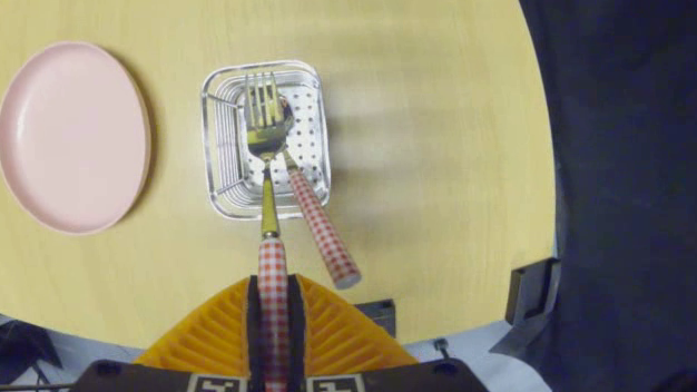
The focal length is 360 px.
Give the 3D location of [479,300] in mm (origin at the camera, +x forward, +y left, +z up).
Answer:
(338, -136, -128)

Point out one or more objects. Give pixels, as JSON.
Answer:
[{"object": "wire cutlery holder", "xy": [228, 144]}, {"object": "fork", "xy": [268, 204]}]

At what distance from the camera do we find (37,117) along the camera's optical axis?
266 mm

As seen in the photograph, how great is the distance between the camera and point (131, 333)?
0.325 m

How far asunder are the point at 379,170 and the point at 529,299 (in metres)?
0.225

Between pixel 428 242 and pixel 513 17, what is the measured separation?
276 mm

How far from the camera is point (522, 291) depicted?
0.320 meters

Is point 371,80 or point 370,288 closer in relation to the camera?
point 371,80

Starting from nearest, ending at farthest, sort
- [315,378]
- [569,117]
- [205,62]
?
[315,378] < [205,62] < [569,117]

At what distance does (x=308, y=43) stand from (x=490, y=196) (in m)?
0.234

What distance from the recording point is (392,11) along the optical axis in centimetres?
29.4

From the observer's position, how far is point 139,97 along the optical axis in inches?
10.36

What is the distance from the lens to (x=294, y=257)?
319 mm

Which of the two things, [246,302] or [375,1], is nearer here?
[246,302]

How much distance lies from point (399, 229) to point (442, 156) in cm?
8.4

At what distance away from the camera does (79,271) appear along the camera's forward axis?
1.004ft

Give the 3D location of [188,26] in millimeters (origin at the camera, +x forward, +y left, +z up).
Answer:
(276, 148, 179)

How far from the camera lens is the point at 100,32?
0.868 ft
